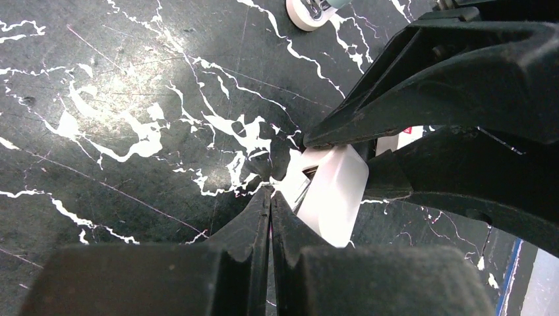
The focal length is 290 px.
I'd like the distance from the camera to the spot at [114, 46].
Around 12.0 centimeters.
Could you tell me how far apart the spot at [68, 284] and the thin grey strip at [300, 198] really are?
Roughly 12.1 centimeters in a straight line.
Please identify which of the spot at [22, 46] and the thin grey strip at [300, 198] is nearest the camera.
The spot at [22, 46], by the look of it.
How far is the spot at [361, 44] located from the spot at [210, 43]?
That's roughly 10.9 centimeters.
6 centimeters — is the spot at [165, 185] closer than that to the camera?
No.
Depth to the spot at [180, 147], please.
About 13.5 centimeters.
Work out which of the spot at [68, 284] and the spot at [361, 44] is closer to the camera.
I'd say the spot at [68, 284].
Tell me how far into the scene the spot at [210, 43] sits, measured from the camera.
Roughly 14.2 centimeters from the viewpoint.
